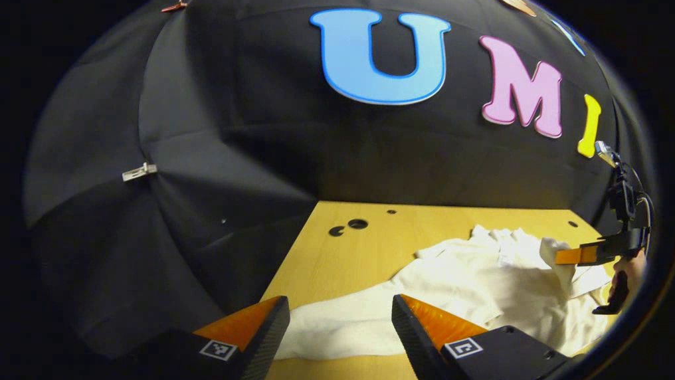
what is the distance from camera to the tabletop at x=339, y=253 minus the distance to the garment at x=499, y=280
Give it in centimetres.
15.4 cm
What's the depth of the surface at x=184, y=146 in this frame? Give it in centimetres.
42.7 cm
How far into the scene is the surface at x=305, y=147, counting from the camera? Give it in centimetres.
52.9 cm
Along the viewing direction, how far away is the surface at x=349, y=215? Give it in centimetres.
58.6 cm
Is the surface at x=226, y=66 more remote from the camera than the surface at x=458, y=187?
No
